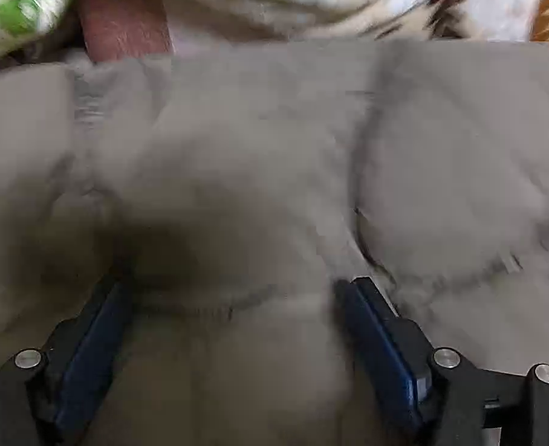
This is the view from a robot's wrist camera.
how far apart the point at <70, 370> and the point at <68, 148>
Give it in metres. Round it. 0.09 m
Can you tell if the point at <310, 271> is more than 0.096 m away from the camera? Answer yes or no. Yes
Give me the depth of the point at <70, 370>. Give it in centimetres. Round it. 7 cm
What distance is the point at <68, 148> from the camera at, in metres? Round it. 0.13 m
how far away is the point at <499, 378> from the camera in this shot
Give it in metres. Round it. 0.07 m
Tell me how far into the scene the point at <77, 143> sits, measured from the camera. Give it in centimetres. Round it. 13 cm
